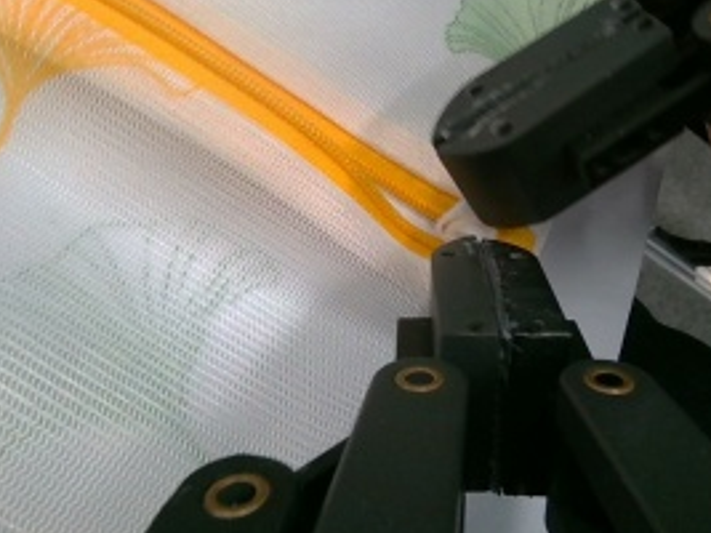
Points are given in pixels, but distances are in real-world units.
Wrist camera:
distance between the spot at (256, 129) and the spot at (483, 438) = 3 inches
depth to the spot at (539, 299) = 3 inches
depth of the spot at (256, 129) = 5 inches
